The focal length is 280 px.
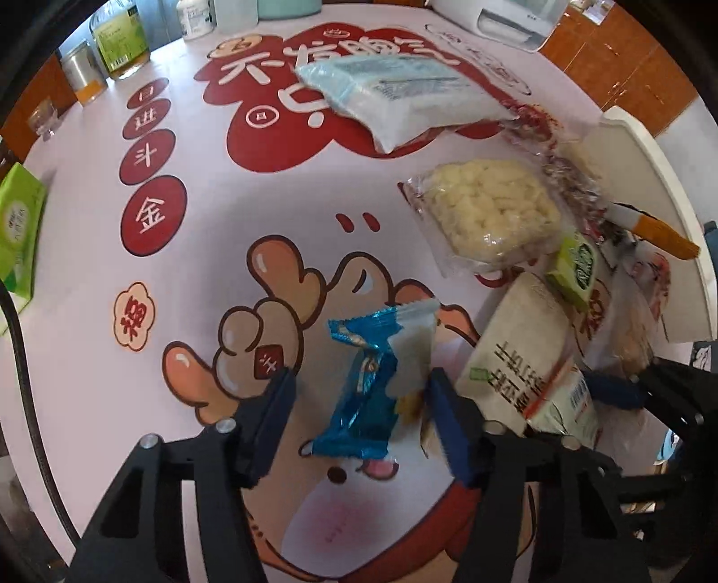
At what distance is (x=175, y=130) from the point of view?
15.3 centimetres

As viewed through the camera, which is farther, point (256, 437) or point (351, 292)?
point (351, 292)

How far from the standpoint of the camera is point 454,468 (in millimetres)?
73

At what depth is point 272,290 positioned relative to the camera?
134mm

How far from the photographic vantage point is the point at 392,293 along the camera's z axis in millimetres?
141

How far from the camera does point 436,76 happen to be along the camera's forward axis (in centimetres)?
16.3

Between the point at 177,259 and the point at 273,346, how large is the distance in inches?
2.98

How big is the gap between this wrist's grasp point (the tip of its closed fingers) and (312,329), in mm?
31

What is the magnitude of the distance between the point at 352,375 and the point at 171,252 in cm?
12.2

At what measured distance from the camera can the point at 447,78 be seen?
165 mm

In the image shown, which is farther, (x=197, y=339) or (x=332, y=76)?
(x=332, y=76)

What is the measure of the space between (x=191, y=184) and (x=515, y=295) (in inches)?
8.20

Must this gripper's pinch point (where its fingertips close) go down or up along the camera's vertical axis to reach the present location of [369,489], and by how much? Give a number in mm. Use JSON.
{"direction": "down", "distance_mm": 58}

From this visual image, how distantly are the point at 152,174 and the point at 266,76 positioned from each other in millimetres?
138

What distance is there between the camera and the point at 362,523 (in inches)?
4.32

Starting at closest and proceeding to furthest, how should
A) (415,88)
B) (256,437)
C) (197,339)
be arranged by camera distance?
(256,437)
(197,339)
(415,88)

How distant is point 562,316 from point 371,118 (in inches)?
6.87

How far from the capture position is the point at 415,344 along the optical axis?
10.4 centimetres

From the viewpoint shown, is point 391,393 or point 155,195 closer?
point 391,393

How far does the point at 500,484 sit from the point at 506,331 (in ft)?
0.316

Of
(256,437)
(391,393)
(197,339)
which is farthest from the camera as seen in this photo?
(197,339)

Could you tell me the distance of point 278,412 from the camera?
3.58 inches

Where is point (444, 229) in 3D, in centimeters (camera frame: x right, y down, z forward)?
(4.8, -4.1, 14.2)

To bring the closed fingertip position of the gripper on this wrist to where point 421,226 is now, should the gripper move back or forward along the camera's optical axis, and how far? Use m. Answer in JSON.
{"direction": "forward", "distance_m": 0.023}

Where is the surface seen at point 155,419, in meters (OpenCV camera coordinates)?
(-0.107, 0.061, 0.108)

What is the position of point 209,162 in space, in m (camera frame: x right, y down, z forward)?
(-0.099, -0.095, 0.148)

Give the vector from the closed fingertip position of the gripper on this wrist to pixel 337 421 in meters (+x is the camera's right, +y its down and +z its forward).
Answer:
(-0.008, 0.016, -0.019)
